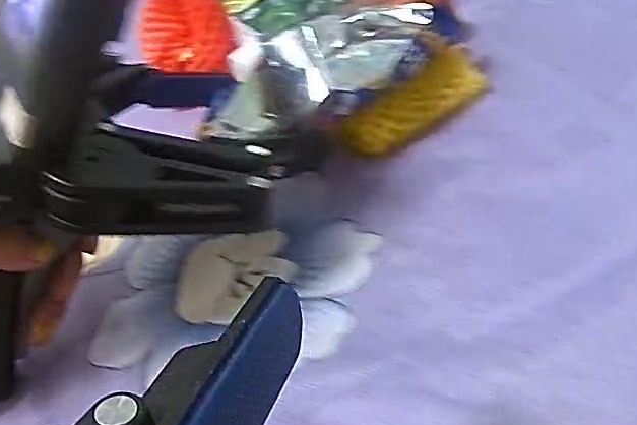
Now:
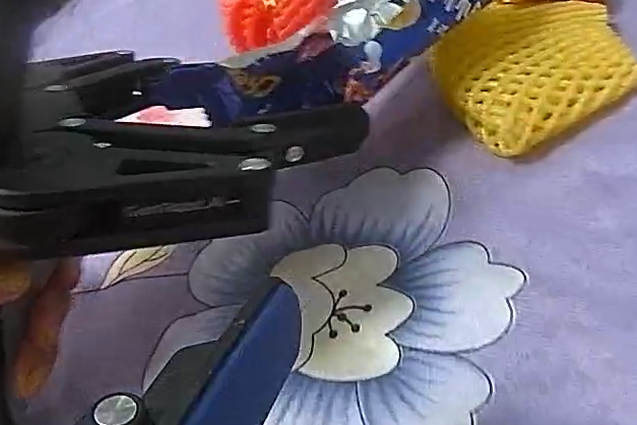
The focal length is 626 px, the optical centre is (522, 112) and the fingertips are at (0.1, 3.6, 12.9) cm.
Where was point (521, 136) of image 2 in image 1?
[380, 138]
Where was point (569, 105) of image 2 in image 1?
[419, 111]
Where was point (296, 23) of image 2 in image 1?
[206, 69]
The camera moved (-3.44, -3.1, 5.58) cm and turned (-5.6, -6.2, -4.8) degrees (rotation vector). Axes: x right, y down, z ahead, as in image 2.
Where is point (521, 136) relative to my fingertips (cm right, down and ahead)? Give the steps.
Match in image 1: (380, 138)
Lens distortion: small
Corrected for the turn = (380, 138) rotated by (5.6, 6.2, 4.8) degrees = (450, 68)
Disparity in x = 450 − 521 = -71 px
Pixels from centre = 450 − 522 = -72 px
Depth = (focal length × move right − pixels from centre × move ahead) / disparity = (626 × (-3.44) − (-72) × 5.58) / (-71) = (-2153.44 − (-401.76)) / (-71) = -1751.68 / (-71) = 24.7 cm
Right of the camera = (x − centre x) × depth / focal length = (521 − 522) × 24.7 / 626 = 0.0 cm
Down from the camera = (y − centre y) × depth / focal length = (136 − 112) × 24.7 / 626 = 0.9 cm
From the fingertips = (right, down, depth) − fingertips = (0.0, 0.9, 24.7) − (0.1, 3.6, 12.9) = (-0.1, -2.7, 11.8) cm
Is that point where the fingertips would close? no
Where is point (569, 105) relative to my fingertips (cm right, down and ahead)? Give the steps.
Match in image 1: (419, 111)
Lens distortion: small
Corrected for the turn = (419, 111) rotated by (5.6, 6.2, 4.8) degrees = (490, 44)
Disparity in x = 490 − 569 = -79 px
Pixels from centre = 490 − 522 = -32 px
Depth = (focal length × move right − pixels from centre × move ahead) / disparity = (626 × (-3.44) − (-32) × 5.58) / (-79) = (-2153.44 − (-178.56)) / (-79) = -1974.88 / (-79) = 25.0 cm
Right of the camera = (x − centre x) × depth / focal length = (569 − 522) × 25.0 / 626 = 1.9 cm
Down from the camera = (y − centre y) × depth / focal length = (105 − 112) × 25.0 / 626 = -0.3 cm
From the fingertips = (right, down, depth) − fingertips = (1.9, -0.3, 25.0) − (0.1, 3.6, 12.9) = (1.8, -3.9, 12.1) cm
Is that point where the fingertips would close? no
